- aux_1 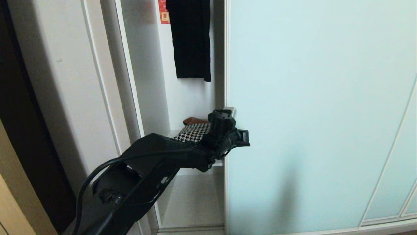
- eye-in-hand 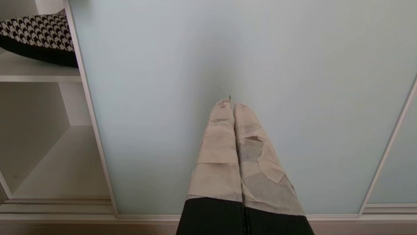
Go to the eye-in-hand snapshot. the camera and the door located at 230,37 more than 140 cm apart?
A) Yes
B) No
B
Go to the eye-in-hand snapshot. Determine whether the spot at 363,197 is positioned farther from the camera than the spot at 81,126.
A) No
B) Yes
A
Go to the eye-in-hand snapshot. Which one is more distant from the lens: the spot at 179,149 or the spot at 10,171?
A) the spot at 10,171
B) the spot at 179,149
A
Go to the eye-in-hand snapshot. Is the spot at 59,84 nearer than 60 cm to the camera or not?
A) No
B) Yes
A
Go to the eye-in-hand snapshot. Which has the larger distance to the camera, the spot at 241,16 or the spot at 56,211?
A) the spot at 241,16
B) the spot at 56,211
B
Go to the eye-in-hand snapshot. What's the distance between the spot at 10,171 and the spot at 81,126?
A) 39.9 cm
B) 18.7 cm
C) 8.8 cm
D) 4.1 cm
A
